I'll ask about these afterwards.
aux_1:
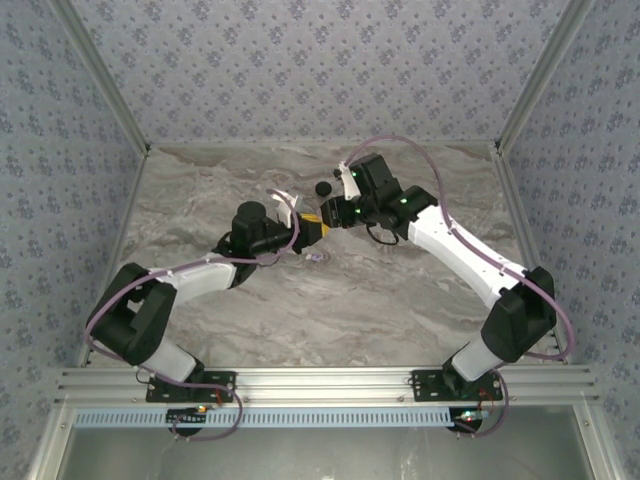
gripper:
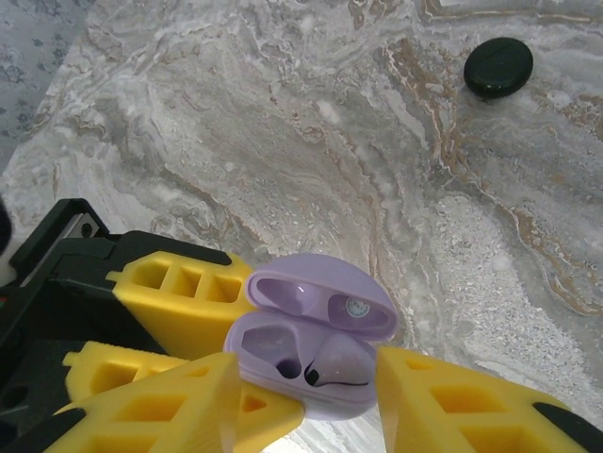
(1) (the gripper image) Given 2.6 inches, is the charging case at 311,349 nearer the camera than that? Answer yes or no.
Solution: no
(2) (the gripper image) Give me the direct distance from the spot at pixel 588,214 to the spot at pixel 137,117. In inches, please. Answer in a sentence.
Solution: The spot at pixel 137,117 lies at a distance from the spot at pixel 588,214 of about 18.3 inches.
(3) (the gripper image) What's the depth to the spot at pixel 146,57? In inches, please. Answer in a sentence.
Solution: The range from the camera to the spot at pixel 146,57 is 18.4 inches.
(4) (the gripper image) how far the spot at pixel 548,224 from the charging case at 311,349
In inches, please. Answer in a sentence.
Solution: The charging case at 311,349 lies at a distance from the spot at pixel 548,224 of about 9.4 inches.
